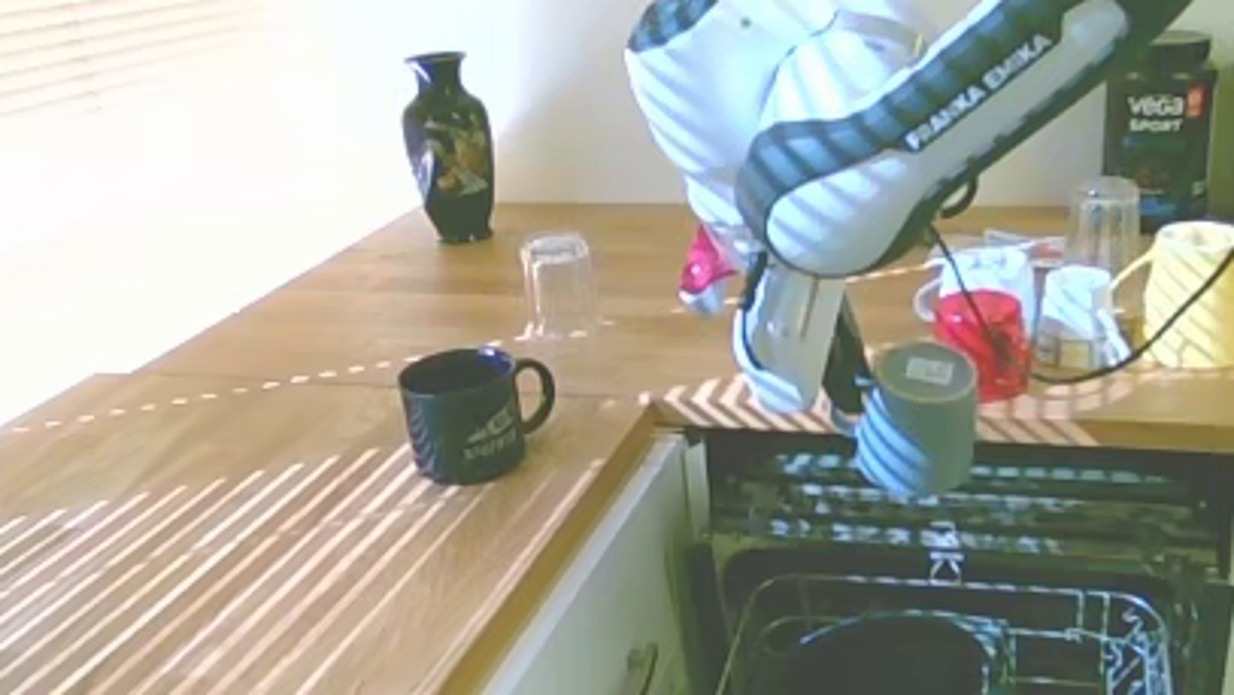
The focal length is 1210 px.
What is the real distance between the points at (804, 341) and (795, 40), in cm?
20.4
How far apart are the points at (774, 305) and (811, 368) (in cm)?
6.0
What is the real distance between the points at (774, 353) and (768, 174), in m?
0.169
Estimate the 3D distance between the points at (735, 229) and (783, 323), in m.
0.066
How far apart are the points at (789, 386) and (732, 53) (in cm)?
21.6
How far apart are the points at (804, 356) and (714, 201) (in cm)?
12.0
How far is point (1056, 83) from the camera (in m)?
0.554
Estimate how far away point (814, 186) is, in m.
0.605
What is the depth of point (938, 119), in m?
0.572
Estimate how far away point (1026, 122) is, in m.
0.570
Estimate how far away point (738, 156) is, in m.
0.712
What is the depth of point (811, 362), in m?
0.795
